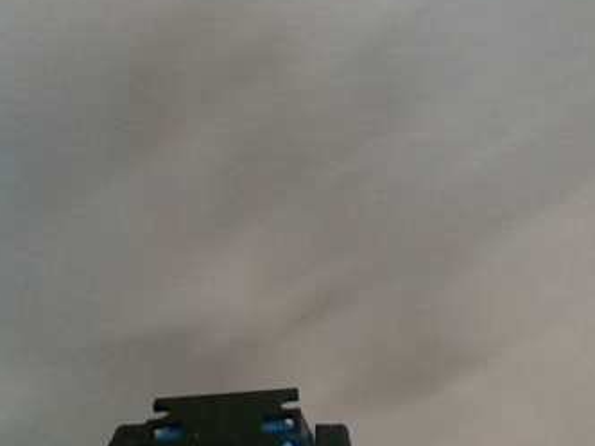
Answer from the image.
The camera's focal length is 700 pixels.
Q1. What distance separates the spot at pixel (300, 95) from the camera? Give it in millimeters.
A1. 183 mm

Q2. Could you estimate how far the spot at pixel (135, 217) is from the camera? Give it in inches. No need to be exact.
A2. 8 in

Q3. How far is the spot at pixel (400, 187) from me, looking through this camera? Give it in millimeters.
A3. 199 mm

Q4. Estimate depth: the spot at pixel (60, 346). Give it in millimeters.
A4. 211 mm

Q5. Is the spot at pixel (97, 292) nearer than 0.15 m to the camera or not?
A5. no

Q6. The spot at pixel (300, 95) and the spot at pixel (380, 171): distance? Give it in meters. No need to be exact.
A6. 0.03 m

